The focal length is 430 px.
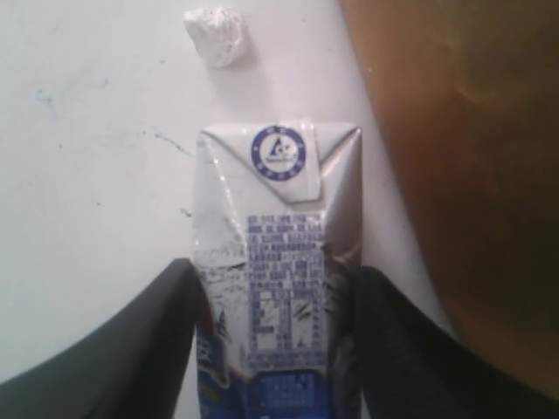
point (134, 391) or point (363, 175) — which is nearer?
point (134, 391)

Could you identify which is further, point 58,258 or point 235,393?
point 58,258

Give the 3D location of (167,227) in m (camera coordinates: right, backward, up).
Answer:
(-0.038, -0.147, -0.012)

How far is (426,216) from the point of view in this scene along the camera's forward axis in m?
0.14

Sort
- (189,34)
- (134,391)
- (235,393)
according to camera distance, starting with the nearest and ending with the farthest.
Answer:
(134,391) → (235,393) → (189,34)

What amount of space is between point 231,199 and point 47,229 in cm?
8.1

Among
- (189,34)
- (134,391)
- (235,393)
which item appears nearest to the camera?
(134,391)

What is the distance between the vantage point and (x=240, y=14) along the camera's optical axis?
5.63 inches

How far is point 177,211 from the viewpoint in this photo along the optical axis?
0.15 meters

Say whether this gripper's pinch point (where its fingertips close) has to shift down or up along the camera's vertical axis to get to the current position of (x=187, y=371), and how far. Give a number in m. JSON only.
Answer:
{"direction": "down", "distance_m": 0.031}

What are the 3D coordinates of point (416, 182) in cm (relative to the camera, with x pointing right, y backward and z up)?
(4.5, -13.9, 0.3)

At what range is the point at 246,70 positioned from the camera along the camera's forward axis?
0.15 meters

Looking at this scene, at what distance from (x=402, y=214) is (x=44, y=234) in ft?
0.41

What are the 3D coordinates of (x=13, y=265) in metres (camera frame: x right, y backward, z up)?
(-0.088, -0.144, -0.025)

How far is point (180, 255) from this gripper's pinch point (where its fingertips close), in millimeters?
45

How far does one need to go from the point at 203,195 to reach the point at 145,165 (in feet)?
0.17

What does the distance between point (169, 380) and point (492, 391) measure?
0.221 feet

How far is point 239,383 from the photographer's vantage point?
0.10 meters

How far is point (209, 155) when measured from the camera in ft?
0.32

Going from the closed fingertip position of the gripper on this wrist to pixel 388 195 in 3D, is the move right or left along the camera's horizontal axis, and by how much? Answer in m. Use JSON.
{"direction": "right", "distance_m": 0.040}

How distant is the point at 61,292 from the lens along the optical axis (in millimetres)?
146

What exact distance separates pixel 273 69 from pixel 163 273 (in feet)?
0.25

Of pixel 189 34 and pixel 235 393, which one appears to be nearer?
pixel 235 393

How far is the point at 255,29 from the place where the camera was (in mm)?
145

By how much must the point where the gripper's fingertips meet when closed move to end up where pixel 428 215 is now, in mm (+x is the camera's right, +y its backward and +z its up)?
(49, -20, 24)

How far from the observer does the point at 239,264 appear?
3.99 inches
